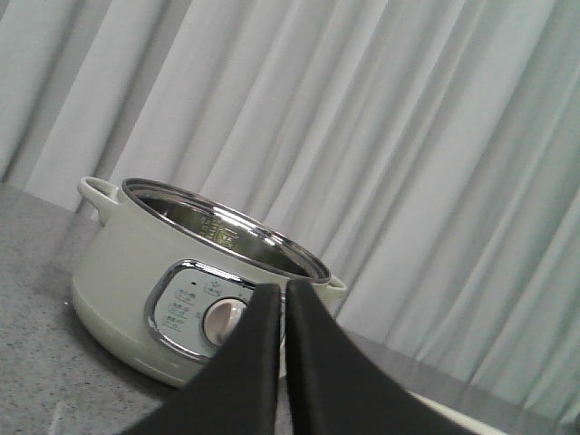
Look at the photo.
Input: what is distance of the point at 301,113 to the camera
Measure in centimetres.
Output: It's about 79.6cm away.
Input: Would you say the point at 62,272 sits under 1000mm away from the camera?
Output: Yes
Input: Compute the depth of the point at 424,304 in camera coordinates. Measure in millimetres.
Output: Maybe 865mm.
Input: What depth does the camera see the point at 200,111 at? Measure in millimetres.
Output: It's 772mm away.
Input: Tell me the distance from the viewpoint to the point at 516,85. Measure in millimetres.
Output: That's 801mm.
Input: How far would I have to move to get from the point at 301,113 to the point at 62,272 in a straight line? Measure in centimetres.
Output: The distance is about 46.6cm.
